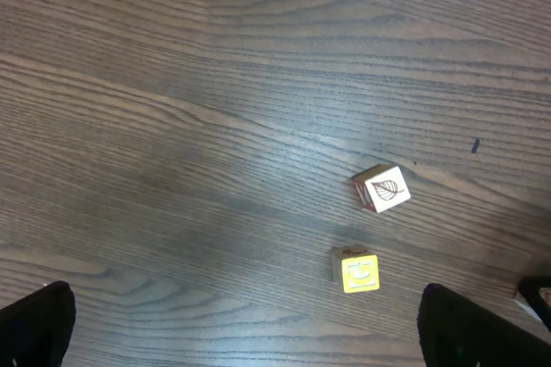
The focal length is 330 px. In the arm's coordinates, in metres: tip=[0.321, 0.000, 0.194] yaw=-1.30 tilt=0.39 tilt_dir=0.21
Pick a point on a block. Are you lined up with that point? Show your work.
Block: at (380, 184)
Going straight down, the gripper lands at: (234, 207)
Gap right in the image ≈ 0.117 m
Gap up in the image ≈ 0.025 m
Image right, in the arm's axes = (cos(yaw), sin(yaw)) = (cos(-1.30), sin(-1.30)) = (0.267, -0.964)
Image up, in the arm's axes = (-sin(yaw), cos(yaw)) = (0.964, 0.267)
Move = gap right × image right + gap up × image up = 0.117 × (0.267, -0.964) + 0.025 × (0.964, 0.267) = (0.055, -0.106) m
Goal = tip + move = (0.321, 0.000) + (0.055, -0.106) = (0.376, -0.106) m
Length of the move = √(0.055² + (-0.106)²) = 0.119 m
Lined up (within 0.02 m)? 0.119 ≥ 0.02, so no
